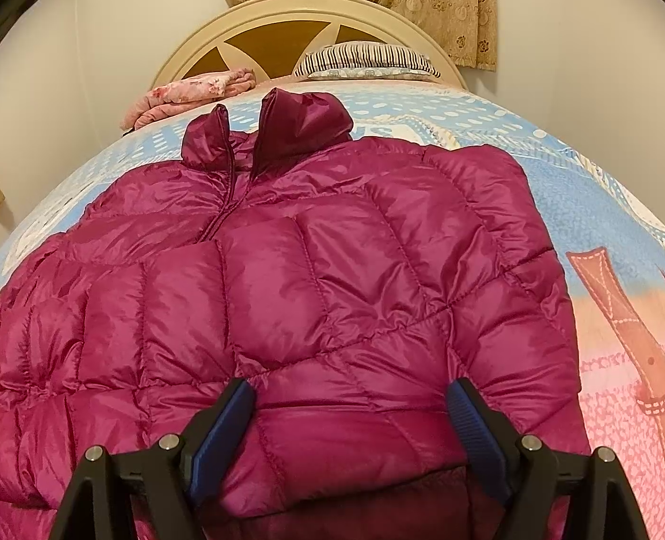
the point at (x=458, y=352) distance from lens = 11 cm
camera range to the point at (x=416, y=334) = 12 cm
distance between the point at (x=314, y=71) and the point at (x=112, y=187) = 117 cm
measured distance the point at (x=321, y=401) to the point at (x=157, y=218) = 21 cm
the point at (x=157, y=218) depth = 21 cm
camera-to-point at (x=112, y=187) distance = 27 cm
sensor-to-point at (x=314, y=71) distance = 110 cm
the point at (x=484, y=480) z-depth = 6 cm
